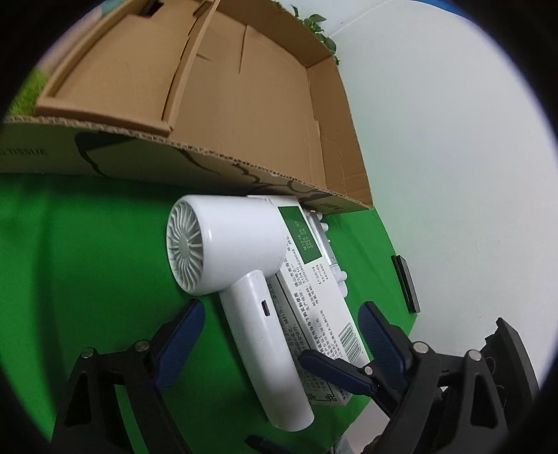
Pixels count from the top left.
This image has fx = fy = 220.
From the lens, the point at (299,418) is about 10.0cm away.
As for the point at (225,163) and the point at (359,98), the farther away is the point at (359,98).
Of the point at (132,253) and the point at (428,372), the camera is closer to the point at (428,372).
